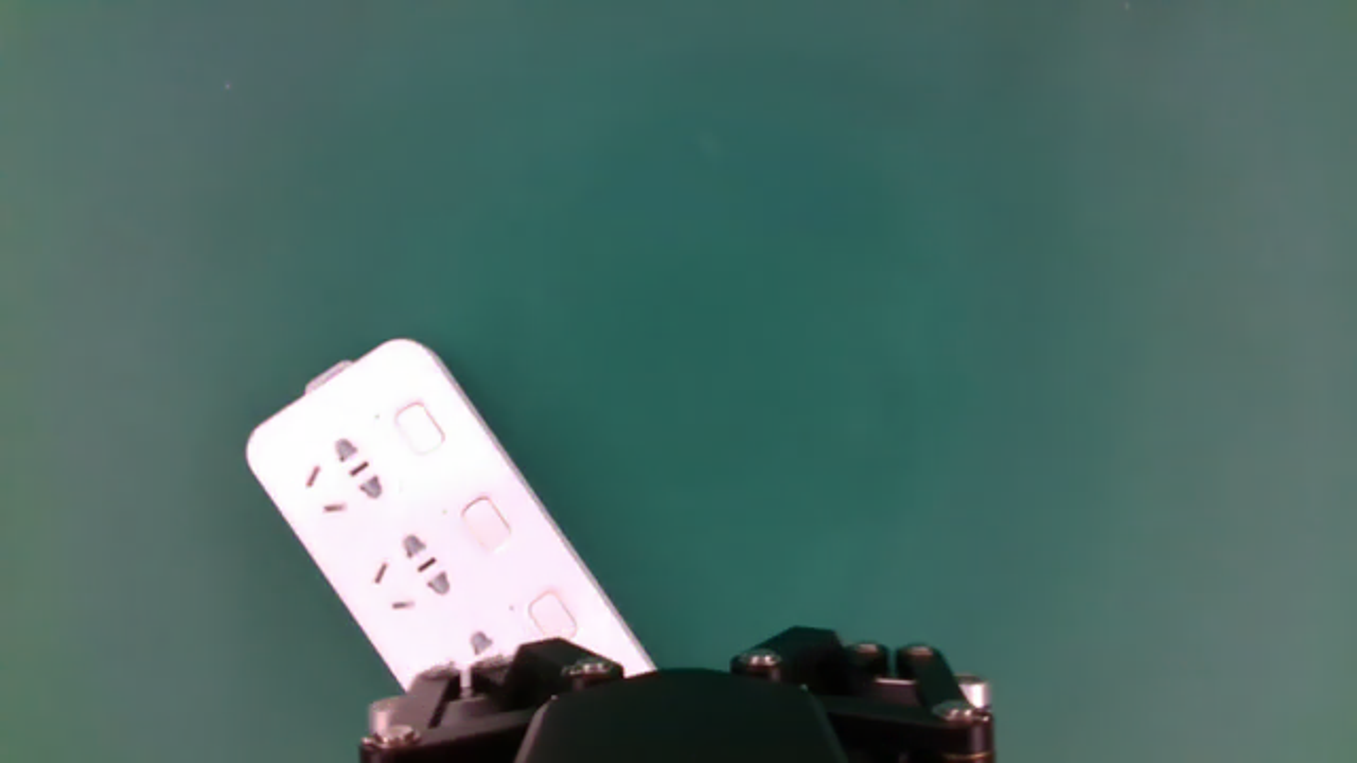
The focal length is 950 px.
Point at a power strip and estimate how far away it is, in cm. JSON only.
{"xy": [427, 530], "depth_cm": 34.7}
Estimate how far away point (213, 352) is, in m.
0.370
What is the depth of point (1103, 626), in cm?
38.7
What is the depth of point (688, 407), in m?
0.382
